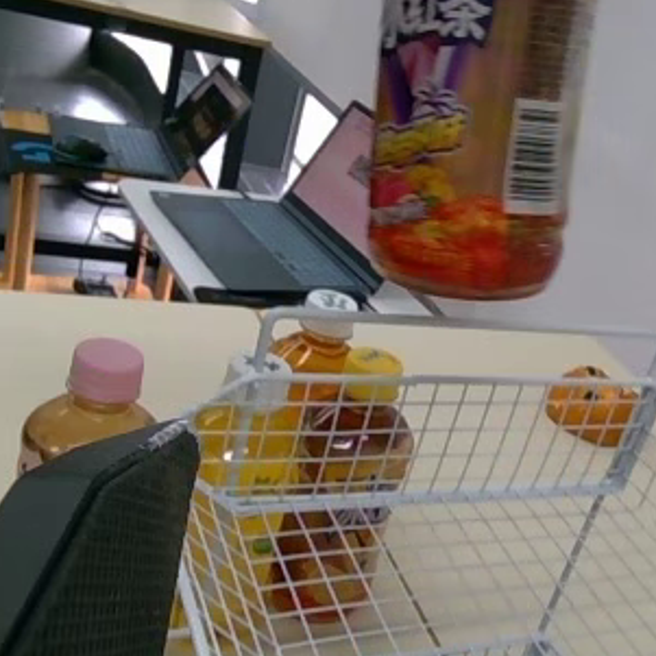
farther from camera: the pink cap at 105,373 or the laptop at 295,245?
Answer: the laptop
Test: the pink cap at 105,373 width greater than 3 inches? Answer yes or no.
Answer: no
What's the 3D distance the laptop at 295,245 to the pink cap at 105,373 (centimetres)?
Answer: 95.0 centimetres
